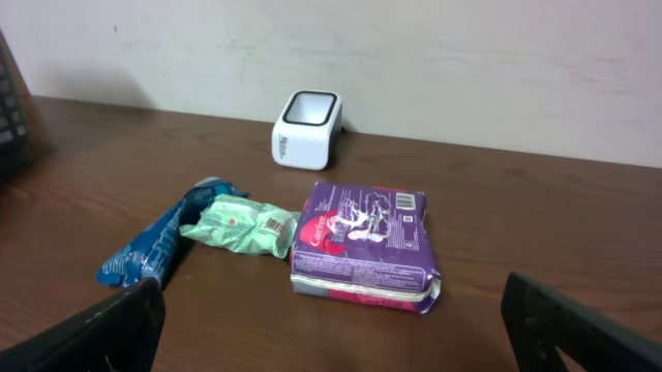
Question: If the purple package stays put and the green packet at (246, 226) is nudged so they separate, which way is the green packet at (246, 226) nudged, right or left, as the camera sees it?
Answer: left

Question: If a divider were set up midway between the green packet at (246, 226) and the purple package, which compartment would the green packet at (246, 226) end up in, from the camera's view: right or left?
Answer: left

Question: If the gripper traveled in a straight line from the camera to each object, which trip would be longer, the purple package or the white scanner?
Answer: the white scanner

